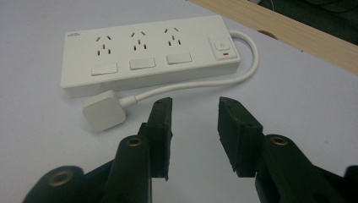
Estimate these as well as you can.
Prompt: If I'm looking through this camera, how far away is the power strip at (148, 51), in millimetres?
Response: 229

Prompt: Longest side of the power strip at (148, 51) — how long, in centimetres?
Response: 21.3

